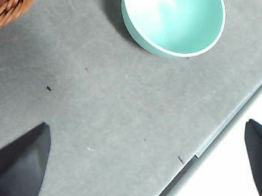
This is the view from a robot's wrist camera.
1. Horizontally speaking, is the teal bowl at (173, 5) right of the tool tip?
1. Yes 2. No
1
2. I'd like the distance from the camera to the teal bowl at (173, 5).
1. 431 mm 2. 306 mm
1
